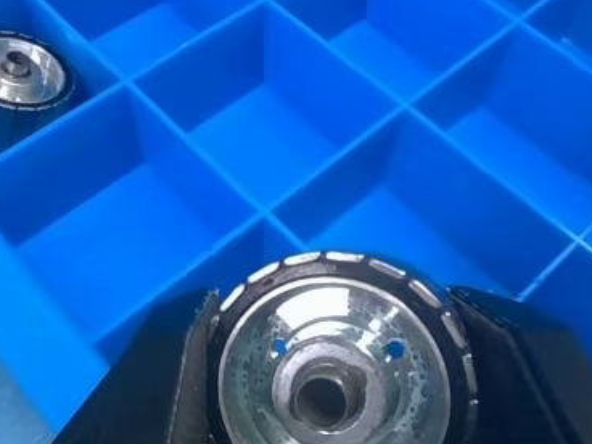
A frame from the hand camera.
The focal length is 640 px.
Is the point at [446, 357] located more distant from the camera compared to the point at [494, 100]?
No
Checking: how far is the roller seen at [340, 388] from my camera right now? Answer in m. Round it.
~0.08 m
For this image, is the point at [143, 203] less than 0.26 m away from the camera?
Yes
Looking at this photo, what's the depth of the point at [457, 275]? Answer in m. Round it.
~0.18 m
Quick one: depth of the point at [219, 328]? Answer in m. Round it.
~0.09 m
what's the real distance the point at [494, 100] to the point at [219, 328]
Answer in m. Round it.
~0.15 m
